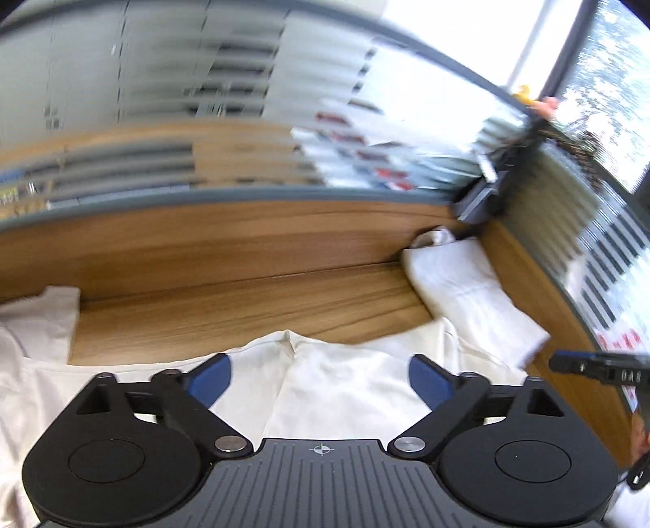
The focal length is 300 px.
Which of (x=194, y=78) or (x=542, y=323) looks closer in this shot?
(x=194, y=78)

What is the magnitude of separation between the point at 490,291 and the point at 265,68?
44.5cm

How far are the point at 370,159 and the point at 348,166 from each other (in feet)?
0.10

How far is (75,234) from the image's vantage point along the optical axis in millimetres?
249

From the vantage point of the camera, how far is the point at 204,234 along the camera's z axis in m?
0.33

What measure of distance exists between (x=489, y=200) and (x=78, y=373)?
62.9 centimetres

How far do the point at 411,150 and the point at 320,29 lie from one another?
0.21 meters

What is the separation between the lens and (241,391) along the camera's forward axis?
28.7cm

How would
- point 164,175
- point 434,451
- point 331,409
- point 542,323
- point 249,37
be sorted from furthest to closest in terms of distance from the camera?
point 542,323
point 331,409
point 164,175
point 249,37
point 434,451

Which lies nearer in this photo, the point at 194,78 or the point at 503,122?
the point at 194,78

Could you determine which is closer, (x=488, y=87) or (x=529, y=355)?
(x=488, y=87)

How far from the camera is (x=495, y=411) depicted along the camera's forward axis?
0.08 metres

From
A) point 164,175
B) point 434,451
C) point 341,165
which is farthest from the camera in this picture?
point 341,165

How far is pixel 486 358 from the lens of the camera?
0.37m

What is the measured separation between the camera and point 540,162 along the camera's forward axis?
1.282ft

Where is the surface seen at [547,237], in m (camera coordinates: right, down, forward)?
(0.382, -0.079, 0.410)

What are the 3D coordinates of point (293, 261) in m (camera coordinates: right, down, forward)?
(-0.040, -0.030, 0.419)

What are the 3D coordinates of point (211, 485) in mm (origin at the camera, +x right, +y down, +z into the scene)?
(-21, 38, 46)

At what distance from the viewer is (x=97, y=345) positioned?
10.40 inches

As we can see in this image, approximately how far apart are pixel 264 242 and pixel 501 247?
16.56 inches

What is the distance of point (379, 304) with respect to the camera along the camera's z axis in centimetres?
42.8

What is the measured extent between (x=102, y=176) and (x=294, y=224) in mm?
236

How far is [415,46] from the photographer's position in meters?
0.24
